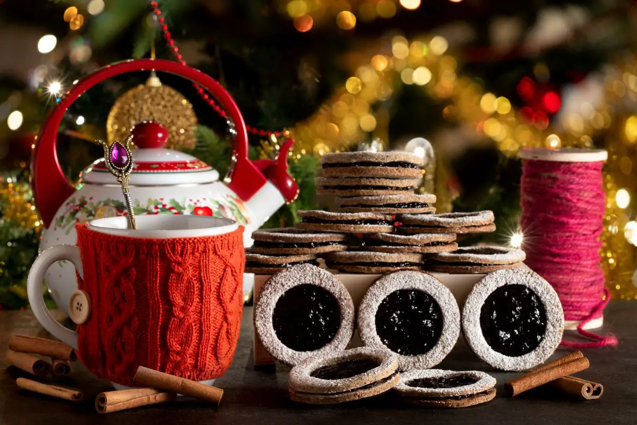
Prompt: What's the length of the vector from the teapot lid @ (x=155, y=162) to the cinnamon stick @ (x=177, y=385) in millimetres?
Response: 249 millimetres.

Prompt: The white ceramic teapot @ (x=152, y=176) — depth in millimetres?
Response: 919 millimetres.

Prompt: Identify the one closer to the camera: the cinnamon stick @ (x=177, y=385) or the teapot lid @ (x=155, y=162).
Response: The cinnamon stick.

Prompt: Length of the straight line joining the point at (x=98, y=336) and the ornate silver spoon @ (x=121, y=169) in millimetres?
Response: 125 millimetres.

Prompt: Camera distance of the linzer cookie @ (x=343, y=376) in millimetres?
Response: 751 millimetres.

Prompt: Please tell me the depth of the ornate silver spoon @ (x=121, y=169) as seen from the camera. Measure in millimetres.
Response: 800 millimetres.

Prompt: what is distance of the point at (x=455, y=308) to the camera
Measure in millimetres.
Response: 821 millimetres.

